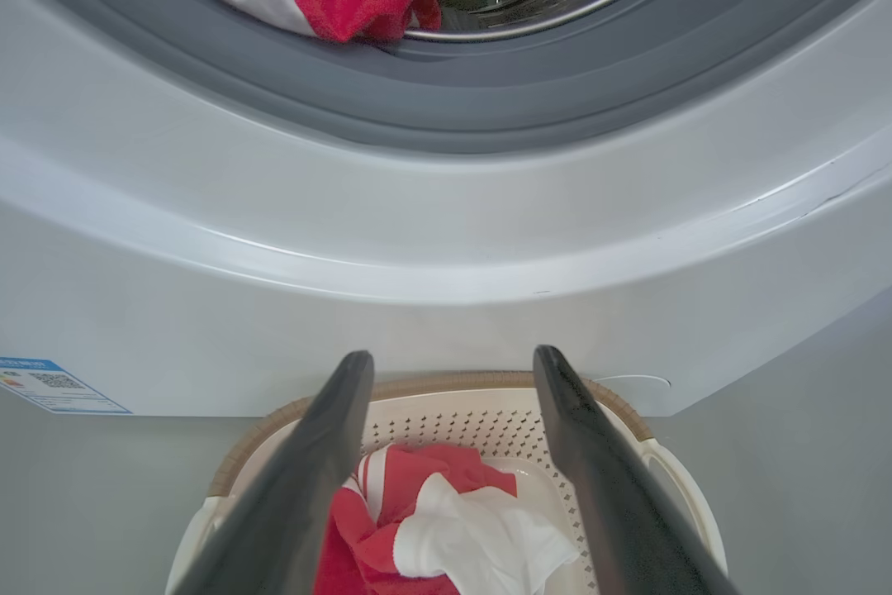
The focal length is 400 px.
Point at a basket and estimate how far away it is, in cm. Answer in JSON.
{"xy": [471, 407], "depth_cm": 30.3}
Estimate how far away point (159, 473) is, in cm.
32.9
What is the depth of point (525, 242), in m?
0.203
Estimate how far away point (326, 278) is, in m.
0.203
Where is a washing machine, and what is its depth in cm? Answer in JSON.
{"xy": [625, 180], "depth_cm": 17.6}
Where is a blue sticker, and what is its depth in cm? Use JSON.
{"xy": [34, 378], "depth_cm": 25.4}
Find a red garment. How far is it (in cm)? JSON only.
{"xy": [357, 567], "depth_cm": 26.7}
